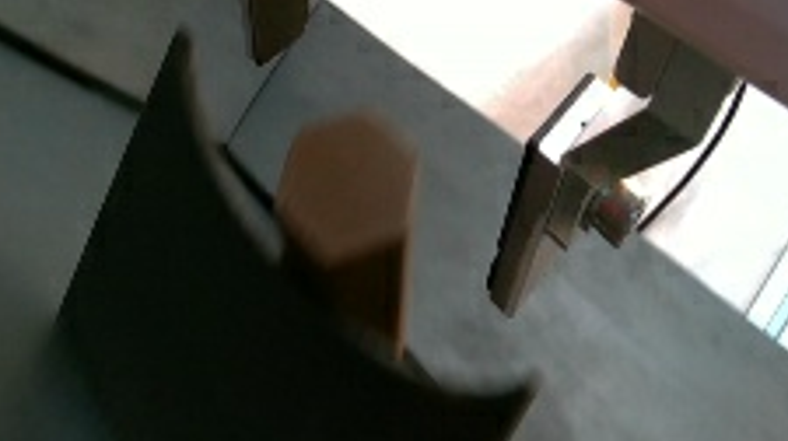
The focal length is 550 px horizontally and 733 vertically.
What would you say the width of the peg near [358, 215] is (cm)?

around 2.6 cm

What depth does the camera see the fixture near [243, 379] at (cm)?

around 12.5 cm

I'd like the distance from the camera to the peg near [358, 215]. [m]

around 0.116 m

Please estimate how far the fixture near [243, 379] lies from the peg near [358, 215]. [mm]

around 39 mm

